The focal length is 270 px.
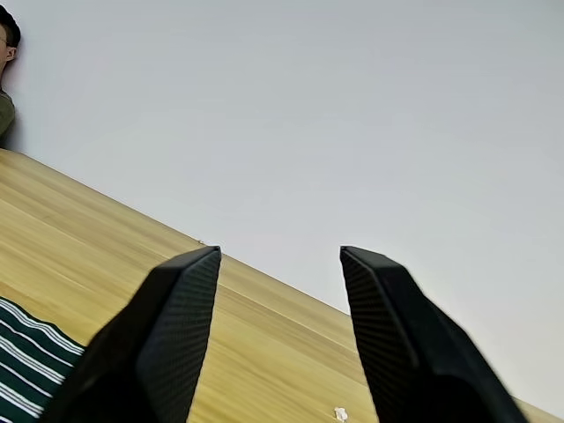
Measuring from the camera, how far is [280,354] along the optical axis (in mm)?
409

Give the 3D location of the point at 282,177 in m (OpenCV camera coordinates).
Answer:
(0.001, -0.138, 0.727)

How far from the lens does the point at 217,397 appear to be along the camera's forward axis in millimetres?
287

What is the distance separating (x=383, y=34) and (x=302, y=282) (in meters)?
0.655

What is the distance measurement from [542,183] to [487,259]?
20.7 cm

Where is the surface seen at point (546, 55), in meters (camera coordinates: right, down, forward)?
(0.600, -0.390, 0.585)

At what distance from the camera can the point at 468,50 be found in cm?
62.2

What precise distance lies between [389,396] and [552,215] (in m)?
0.803

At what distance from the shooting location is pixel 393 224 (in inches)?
26.93

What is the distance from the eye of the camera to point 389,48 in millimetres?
652

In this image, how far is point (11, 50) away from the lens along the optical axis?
0.866 m

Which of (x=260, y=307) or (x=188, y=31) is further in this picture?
(x=188, y=31)

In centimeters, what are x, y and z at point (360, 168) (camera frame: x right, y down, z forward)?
(20.3, -15.3, 68.8)

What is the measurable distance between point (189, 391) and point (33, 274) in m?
0.405

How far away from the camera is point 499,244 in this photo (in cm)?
63.3

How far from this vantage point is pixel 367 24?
2.138 ft

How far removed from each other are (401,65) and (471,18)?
18.3 centimetres

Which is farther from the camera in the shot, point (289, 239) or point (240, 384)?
point (289, 239)

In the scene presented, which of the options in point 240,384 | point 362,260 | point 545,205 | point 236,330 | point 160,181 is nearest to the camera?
point 362,260

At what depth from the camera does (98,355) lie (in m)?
0.053

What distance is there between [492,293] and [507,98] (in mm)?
458

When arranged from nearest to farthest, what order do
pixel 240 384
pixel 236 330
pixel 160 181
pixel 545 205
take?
pixel 240 384 < pixel 236 330 < pixel 545 205 < pixel 160 181
